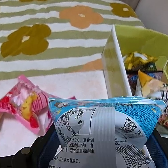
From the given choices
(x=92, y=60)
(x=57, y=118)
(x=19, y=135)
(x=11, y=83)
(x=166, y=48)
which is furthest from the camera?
(x=92, y=60)

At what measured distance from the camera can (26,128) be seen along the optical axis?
0.880ft

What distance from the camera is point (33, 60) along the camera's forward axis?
583mm

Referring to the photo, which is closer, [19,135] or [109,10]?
[19,135]

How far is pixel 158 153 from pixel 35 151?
7.8 centimetres

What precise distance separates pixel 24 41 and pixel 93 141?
0.686 meters

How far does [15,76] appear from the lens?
50.9 cm

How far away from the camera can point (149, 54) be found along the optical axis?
0.399m

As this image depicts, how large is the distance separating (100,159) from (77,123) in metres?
0.028

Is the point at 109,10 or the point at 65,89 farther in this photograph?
the point at 109,10

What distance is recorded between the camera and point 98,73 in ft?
1.257

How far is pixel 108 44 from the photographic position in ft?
1.075

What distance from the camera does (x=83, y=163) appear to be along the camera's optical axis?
0.066 meters

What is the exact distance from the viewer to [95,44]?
72.0 centimetres

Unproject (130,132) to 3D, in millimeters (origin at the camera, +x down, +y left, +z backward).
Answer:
(31, -30, -80)

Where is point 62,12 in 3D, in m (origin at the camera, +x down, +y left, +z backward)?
(-0.476, 0.154, -0.814)

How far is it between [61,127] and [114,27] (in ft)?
0.932
